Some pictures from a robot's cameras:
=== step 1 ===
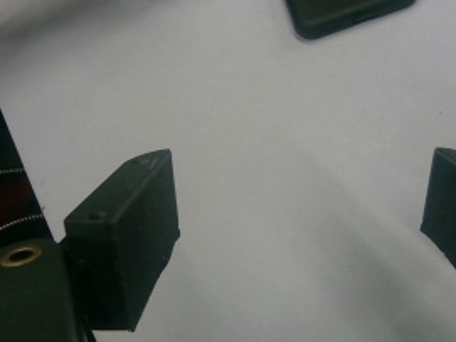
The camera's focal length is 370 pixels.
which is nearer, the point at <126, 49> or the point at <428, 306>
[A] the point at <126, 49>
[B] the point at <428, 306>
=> B
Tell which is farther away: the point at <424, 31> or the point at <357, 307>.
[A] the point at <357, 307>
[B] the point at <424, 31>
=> B
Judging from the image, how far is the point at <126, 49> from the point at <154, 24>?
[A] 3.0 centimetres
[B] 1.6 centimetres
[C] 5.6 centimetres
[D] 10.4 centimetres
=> A
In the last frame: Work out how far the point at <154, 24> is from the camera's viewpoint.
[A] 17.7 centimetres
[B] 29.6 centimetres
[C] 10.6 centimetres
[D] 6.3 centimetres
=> B
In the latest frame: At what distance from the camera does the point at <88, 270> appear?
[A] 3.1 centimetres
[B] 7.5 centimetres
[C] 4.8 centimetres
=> B
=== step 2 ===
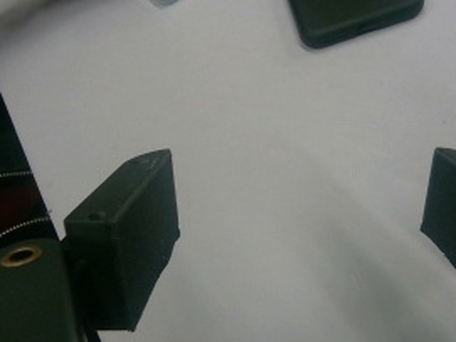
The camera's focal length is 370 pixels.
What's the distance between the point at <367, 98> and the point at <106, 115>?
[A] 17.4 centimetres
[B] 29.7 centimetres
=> A
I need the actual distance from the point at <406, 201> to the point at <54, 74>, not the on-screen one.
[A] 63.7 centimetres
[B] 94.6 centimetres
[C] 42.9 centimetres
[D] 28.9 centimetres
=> D
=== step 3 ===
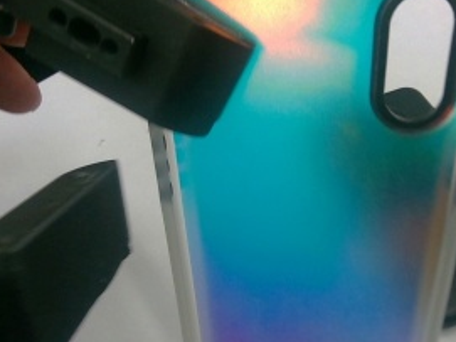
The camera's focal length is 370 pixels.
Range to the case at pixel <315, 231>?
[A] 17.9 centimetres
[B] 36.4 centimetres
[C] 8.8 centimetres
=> C
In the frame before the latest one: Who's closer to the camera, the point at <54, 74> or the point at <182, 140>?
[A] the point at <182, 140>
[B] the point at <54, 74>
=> A
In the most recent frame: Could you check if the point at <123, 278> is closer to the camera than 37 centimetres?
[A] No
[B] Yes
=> B
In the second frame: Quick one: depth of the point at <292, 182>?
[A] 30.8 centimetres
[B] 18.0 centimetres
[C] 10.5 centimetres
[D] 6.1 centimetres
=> B
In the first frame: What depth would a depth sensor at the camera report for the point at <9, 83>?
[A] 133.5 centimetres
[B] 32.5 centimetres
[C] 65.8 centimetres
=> B
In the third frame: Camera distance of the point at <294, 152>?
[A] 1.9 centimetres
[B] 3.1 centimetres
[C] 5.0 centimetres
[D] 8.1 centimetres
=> D
